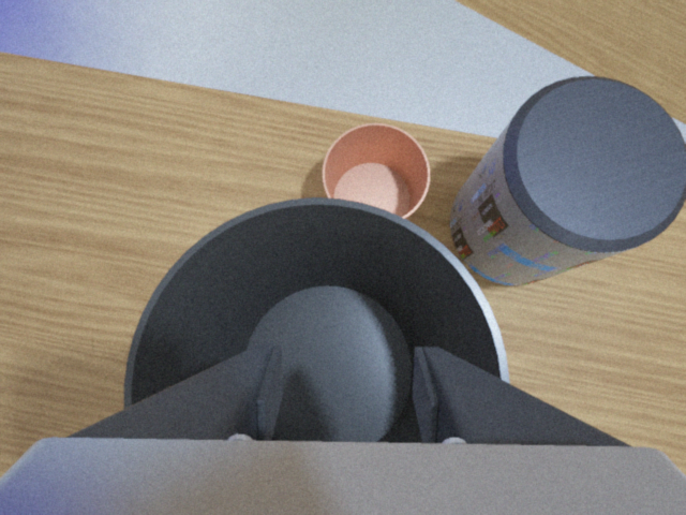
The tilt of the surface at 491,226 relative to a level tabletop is 90 deg.
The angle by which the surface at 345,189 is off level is 0 deg.
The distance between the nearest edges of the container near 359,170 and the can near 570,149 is 20 mm.
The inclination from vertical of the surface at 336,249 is 9 deg.
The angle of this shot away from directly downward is 10 deg.
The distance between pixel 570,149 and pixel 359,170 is 137 mm.
